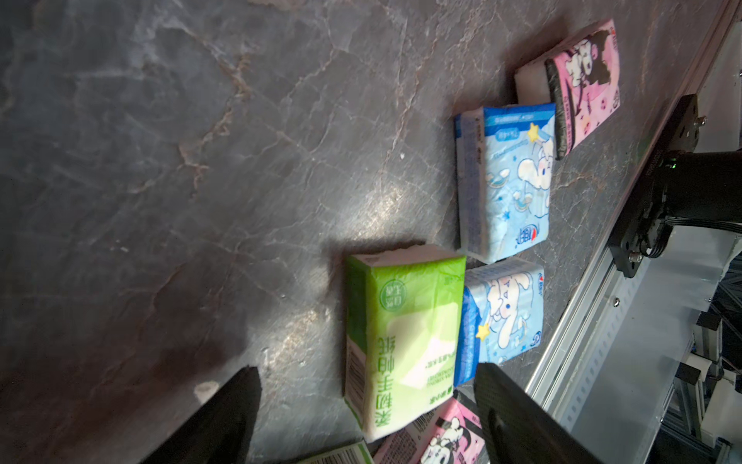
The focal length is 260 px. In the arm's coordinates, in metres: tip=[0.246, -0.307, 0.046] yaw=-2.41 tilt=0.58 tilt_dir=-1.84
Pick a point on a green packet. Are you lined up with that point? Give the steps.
Green packet: at (405, 342)
Spot straight below the gripper: (332, 329)
Gap right in the image ~ 0.022 m
Gap up in the image ~ 0.002 m
Image right, in the arm's axes = (cos(yaw), sin(yaw)) = (cos(-2.41), sin(-2.41)) = (-0.744, -0.668)
Image up, in the arm's axes = (-sin(yaw), cos(yaw)) = (0.668, -0.744)
Move = gap right * image right + gap up * image up = 0.022 * (-0.744, -0.668) + 0.002 * (0.668, -0.744) = (-0.015, -0.016) m
Target = tip + move = (0.246, -0.307) + (-0.015, -0.016) = (0.231, -0.323) m
Distance to move = sqrt((-0.015)**2 + (-0.016)**2) = 0.022 m
Lined up (within 0.02 m)? 0.022 >= 0.02, so no
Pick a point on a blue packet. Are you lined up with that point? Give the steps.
Blue packet: at (501, 317)
Spot straight below the gripper: (332, 329)
Gap right in the image ~ 0.088 m
Gap up in the image ~ -0.004 m
Image right, in the arm's axes = (cos(yaw), sin(yaw)) = (cos(-2.41), sin(-2.41)) = (-0.744, -0.668)
Image up, in the arm's axes = (-sin(yaw), cos(yaw)) = (0.668, -0.744)
Move = gap right * image right + gap up * image up = 0.088 * (-0.744, -0.668) + (-0.004) * (0.668, -0.744) = (-0.068, -0.056) m
Target = tip + move = (0.246, -0.307) + (-0.068, -0.056) = (0.178, -0.363) m
Distance to move = sqrt((-0.068)**2 + (-0.056)**2) = 0.088 m
Lined up (within 0.02 m)? 0.088 >= 0.02, so no
